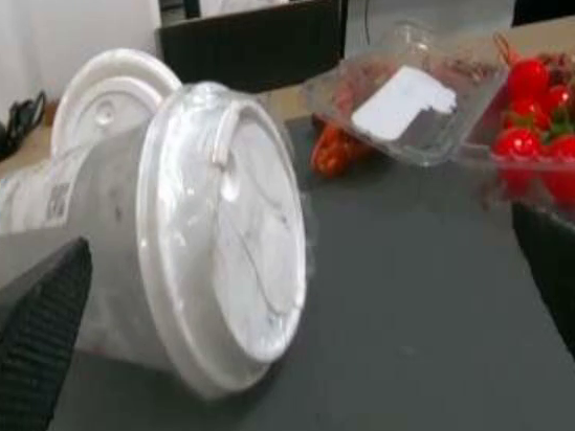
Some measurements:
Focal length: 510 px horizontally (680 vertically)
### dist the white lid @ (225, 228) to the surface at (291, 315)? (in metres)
0.046 m

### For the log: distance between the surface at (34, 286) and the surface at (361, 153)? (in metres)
0.307 m

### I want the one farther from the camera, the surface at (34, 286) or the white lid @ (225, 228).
The white lid @ (225, 228)

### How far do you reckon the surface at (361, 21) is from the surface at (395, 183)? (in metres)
2.570 m

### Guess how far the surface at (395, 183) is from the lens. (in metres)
0.341 m

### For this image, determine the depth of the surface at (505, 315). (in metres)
0.218 m

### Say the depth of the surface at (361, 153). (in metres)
0.380 m

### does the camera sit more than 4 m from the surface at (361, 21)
No

